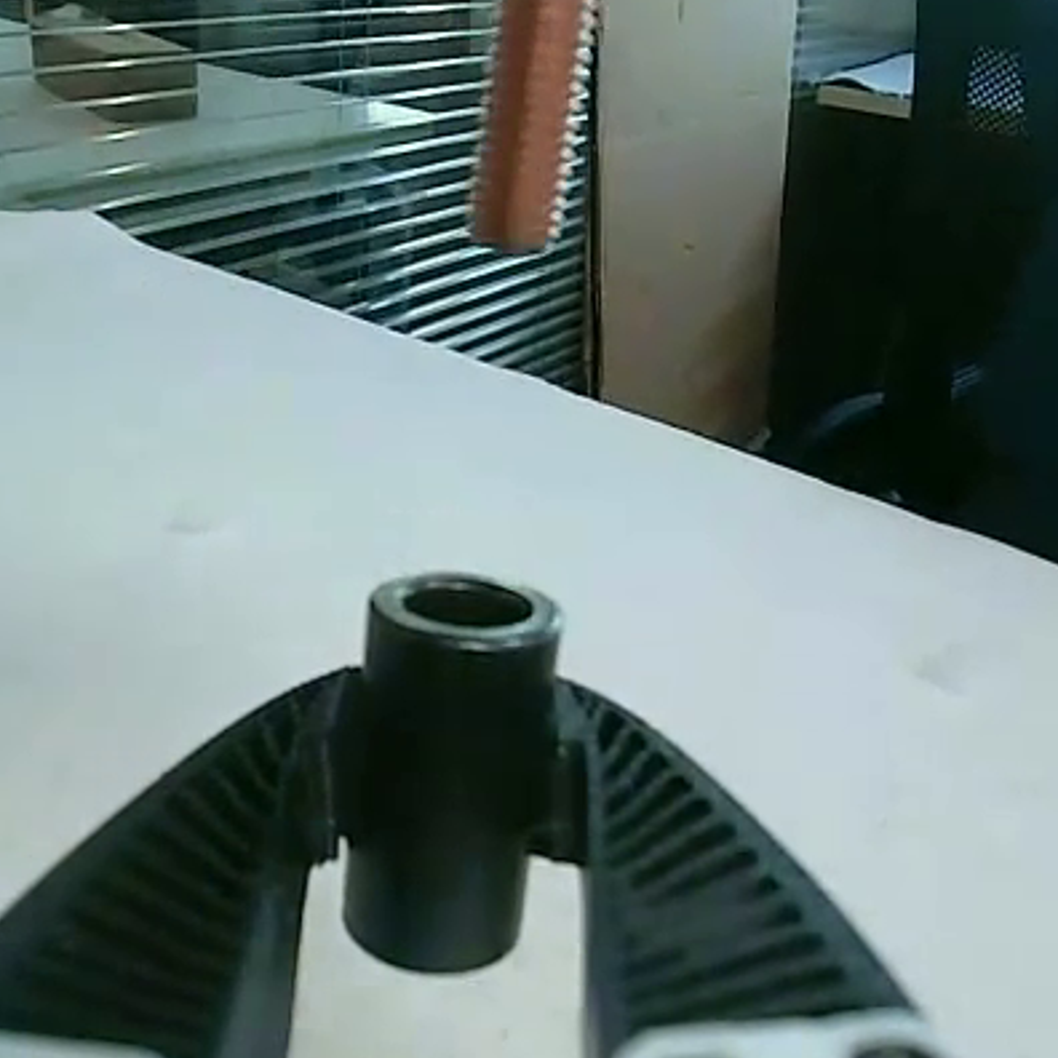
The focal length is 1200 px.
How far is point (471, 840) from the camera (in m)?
0.121
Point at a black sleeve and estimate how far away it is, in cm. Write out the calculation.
Position in the image: (455, 770)
Endpoints: (411, 967), (482, 578)
Size in pixels = sqrt((482 - 411)^2 + (967 - 578)^2) = 395 px
True size: about 4.1 cm
Distance from the camera = focal length * true size / size in pixels = 1200 * 4.1 / 395 = 12.5 cm
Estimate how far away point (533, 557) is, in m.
0.427
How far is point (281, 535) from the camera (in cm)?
43.6
